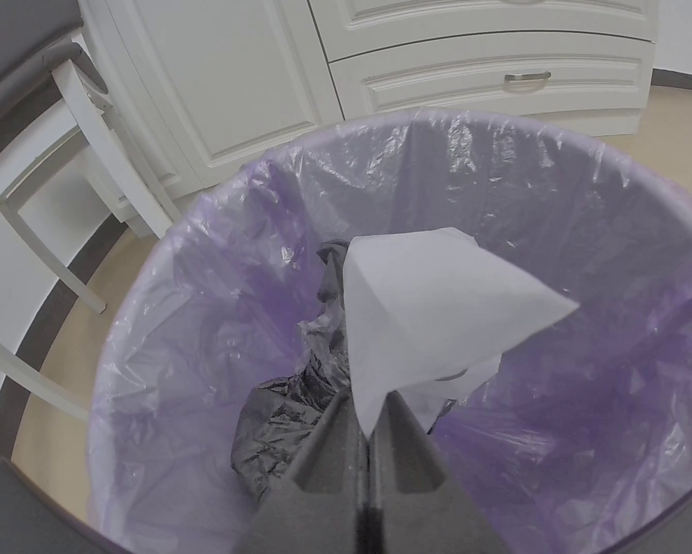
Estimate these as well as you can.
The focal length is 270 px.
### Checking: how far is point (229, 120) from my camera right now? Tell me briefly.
0.495 m from the camera.

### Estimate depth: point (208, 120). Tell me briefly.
About 0.493 m.

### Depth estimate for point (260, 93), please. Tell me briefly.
Maybe 0.453 m.

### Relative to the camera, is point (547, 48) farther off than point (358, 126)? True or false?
true

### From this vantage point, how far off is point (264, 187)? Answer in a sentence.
The camera is 0.143 m from point (264, 187).

